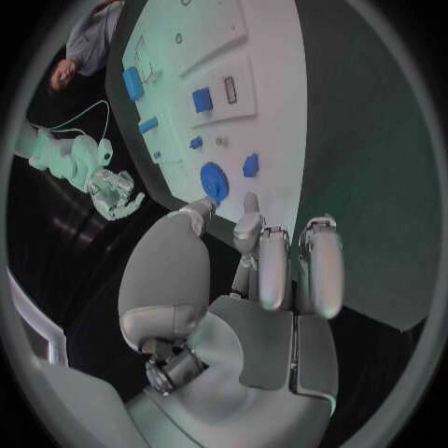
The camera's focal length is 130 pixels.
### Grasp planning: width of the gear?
About 2.3 inches, judging by the image.

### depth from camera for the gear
Depth: 8.1 inches.

